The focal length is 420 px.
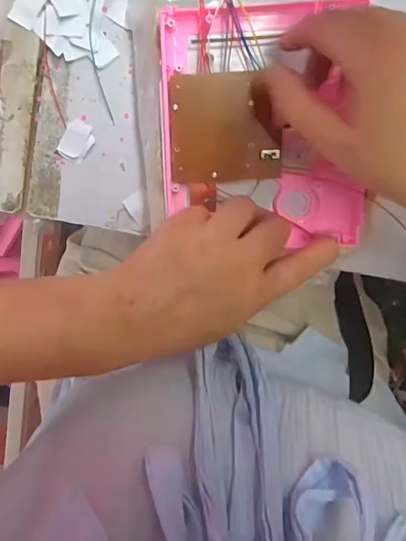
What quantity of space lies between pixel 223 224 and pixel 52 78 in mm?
182

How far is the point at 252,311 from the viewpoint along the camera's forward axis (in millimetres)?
263

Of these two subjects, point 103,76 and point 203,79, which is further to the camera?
point 103,76

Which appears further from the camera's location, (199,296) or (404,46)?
(199,296)

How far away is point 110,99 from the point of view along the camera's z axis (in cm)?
31.0

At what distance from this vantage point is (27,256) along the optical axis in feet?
1.97

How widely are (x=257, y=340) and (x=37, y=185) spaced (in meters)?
0.25

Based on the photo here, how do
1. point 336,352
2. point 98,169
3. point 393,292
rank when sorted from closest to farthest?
point 98,169
point 336,352
point 393,292

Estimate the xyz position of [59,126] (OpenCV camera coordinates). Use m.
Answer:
(-0.115, -0.116, 0.316)

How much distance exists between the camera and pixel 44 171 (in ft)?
1.07

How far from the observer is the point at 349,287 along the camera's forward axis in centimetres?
43.7

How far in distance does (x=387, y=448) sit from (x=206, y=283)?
0.431ft

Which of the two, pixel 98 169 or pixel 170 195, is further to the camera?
pixel 98 169

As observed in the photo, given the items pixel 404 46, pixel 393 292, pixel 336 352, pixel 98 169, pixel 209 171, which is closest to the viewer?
pixel 404 46

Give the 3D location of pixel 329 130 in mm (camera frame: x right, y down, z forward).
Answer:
(65, -73, 219)

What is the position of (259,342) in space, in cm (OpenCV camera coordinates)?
(5.0, 6.3, 42.0)

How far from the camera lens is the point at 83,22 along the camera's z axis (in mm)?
287

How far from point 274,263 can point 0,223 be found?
679 millimetres

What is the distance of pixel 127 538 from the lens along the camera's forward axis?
8.16 inches

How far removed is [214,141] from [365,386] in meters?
0.27

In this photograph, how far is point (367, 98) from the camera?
202 mm

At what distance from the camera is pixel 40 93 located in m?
0.31

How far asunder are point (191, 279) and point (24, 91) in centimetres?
19.6
